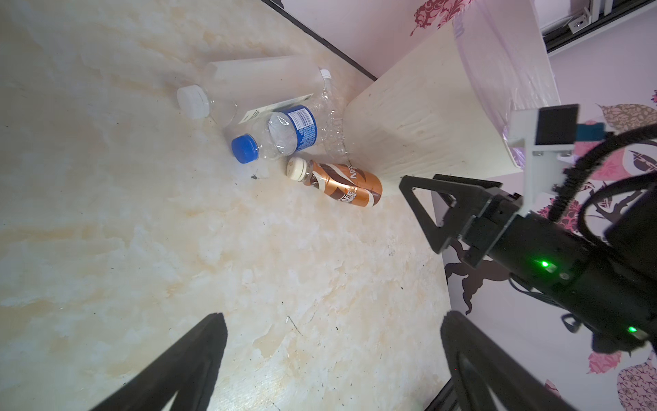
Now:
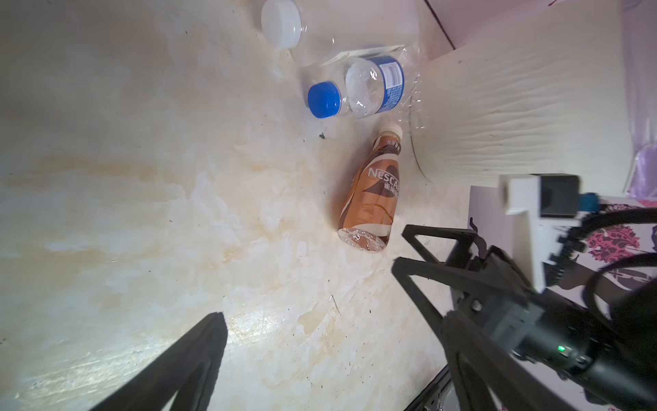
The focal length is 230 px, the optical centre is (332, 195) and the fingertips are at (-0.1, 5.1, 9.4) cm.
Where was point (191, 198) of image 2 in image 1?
[130, 247]
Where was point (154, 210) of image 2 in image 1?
[96, 261]
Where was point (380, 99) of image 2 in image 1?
[294, 138]
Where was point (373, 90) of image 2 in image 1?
[286, 133]
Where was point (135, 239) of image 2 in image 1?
[80, 288]
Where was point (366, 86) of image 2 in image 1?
[279, 131]
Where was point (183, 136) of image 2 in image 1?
[120, 198]
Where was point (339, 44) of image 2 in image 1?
[242, 106]
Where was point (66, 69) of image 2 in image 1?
[16, 165]
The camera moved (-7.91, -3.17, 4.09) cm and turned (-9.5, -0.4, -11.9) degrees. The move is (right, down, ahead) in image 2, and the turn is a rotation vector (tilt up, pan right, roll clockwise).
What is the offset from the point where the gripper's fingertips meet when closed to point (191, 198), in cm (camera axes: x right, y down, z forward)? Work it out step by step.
Same point in image 1: (130, 247)
Lens distortion: small
With the camera's turn undone = (130, 247) rotated by (9.5, 0.4, 11.9) degrees = (132, 166)
Disparity in x = 132 - 191 = -59 px
Pixels from centre = 132 - 332 = -200 px
Depth = (focal length · move right - pixels from centre · move ahead) / disparity = (230 · (-7.91) - (-200) · 4.09) / (-59) = (-1819.3 - (-818)) / (-59) = -1001.3 / (-59) = 17.0 cm
Right of the camera = (x - centre x) · depth / focal length = (191 - 332) · 17.0 / 230 = -10.4 cm
Down from the camera = (y - centre y) · depth / focal length = (198 - 195) · 17.0 / 230 = 0.2 cm
Offset = (right, down, depth) - fingertips = (-10.4, 0.2, 17.0) - (-0.1, 5.1, 9.4) = (-10.3, -4.9, 7.6) cm
Would closing now pinch that exact spot? no
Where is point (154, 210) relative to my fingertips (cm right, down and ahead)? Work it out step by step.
Same point in image 1: (96, 261)
Lens distortion: small
With the camera's turn undone = (96, 261) rotated by (9.5, 0.4, 11.9) degrees = (98, 173)
Disparity in x = 98 - 154 = -56 px
Pixels from centre = 98 - 332 = -234 px
Depth = (focal length · move right - pixels from centre · move ahead) / disparity = (230 · (-7.91) - (-234) · 4.09) / (-56) = (-1819.3 - (-957.06)) / (-56) = -862.24 / (-56) = 15.4 cm
Right of the camera = (x - centre x) · depth / focal length = (154 - 332) · 15.4 / 230 = -11.9 cm
Down from the camera = (y - centre y) · depth / focal length = (210 - 195) · 15.4 / 230 = 1.0 cm
Offset = (right, down, depth) - fingertips = (-11.9, 1.0, 15.4) - (-0.1, 5.1, 9.4) = (-11.8, -4.1, 6.0) cm
Would closing now pinch that exact spot? no
